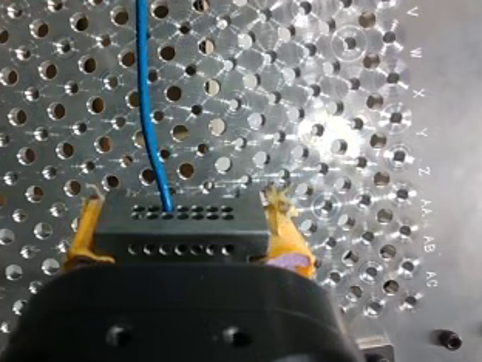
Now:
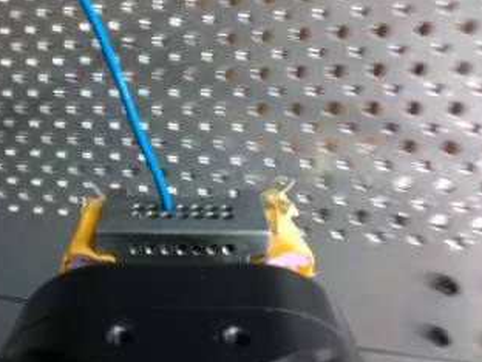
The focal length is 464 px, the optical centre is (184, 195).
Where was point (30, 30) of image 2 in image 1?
out of view
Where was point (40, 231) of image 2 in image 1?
out of view
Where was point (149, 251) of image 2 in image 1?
moved
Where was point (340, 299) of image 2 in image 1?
out of view
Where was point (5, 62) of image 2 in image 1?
out of view
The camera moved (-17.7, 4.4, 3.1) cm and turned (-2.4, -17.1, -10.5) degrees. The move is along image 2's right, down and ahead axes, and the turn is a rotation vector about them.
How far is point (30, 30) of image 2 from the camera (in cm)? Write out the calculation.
In image 1: out of view, so can't triangulate
Depth ≈ 30.8 cm
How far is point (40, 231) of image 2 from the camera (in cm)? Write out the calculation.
In image 1: out of view, so can't triangulate
Depth ≈ 33.3 cm
